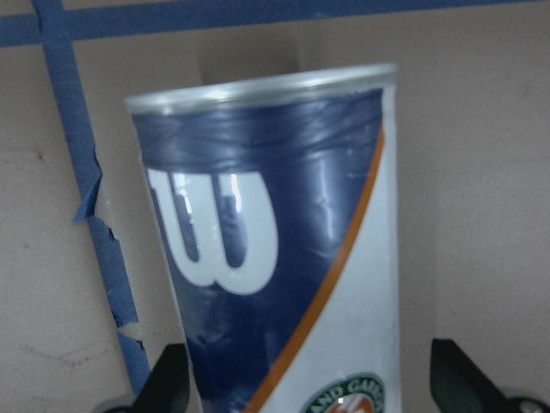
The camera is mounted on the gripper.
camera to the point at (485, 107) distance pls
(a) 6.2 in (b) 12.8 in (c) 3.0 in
a
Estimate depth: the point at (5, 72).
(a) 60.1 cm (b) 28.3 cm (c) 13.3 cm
c
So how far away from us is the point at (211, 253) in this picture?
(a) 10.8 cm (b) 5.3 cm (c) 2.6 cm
a
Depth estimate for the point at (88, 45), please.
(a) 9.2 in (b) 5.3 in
b
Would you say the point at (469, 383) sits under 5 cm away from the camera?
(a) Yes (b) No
b
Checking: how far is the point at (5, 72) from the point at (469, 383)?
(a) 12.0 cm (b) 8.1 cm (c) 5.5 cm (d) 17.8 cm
d
